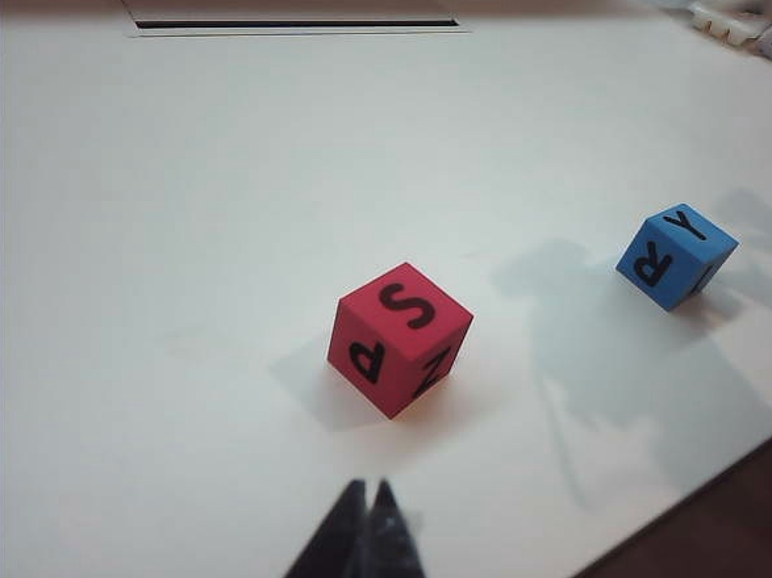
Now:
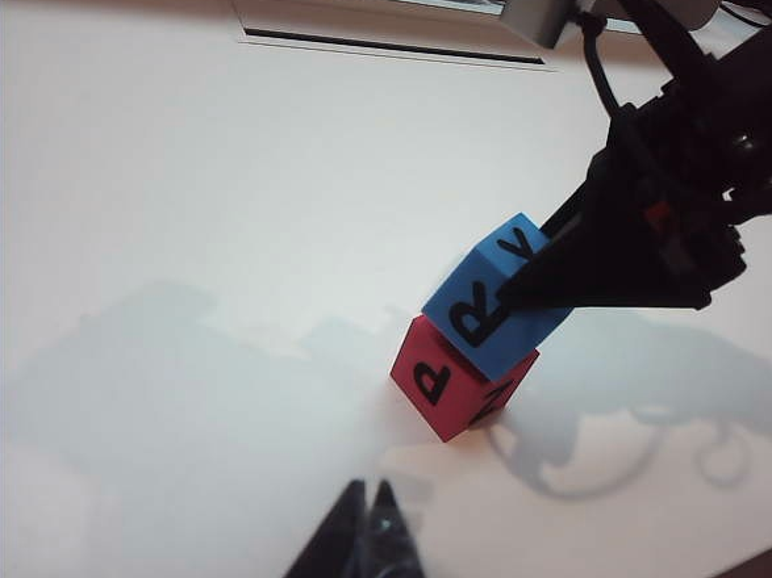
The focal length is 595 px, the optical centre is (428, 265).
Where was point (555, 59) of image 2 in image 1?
[469, 19]
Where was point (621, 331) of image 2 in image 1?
[560, 282]
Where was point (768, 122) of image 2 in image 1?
moved
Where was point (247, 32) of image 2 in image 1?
[139, 25]
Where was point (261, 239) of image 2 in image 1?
[175, 240]
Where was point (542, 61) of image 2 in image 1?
[456, 22]
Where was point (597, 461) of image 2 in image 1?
[548, 413]
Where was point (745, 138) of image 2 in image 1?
moved
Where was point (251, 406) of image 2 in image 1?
[182, 414]
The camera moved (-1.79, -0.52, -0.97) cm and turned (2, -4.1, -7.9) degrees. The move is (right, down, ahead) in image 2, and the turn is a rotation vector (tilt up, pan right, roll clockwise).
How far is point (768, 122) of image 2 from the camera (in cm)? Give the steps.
In image 1: it moved, so can't triangulate
Depth ≈ 20.9 cm
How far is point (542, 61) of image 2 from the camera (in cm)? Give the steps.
In image 1: (456, 22)
Lens distortion: small
Without the rotation = (456, 22) rotated by (-2, 4.1, 7.9) degrees = (530, 53)
Shift in x = 530 - 542 = -12 px
Pixels from centre = 530 - 428 = 102 px
Depth = (focal length · move right - pixels from centre · move ahead) / shift = (595 · (-1.79) - 102 · (-0.97)) / (-12) = (-1065.05 - (-98.94)) / (-12) = -966.11 / (-12) = 80.5 cm
